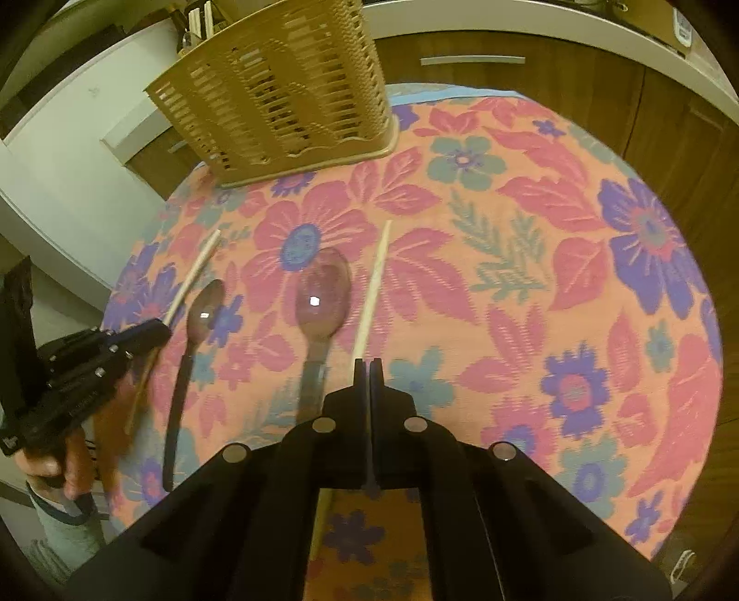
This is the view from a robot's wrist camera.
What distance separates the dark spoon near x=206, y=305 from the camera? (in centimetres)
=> 18.8 centimetres
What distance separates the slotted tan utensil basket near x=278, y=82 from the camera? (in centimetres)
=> 14.6 centimetres
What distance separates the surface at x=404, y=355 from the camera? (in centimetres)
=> 13.8 centimetres
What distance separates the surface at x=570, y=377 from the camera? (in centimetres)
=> 11.0 centimetres
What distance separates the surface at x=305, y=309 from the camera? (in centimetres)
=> 16.4 centimetres
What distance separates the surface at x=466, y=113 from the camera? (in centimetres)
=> 21.0 centimetres
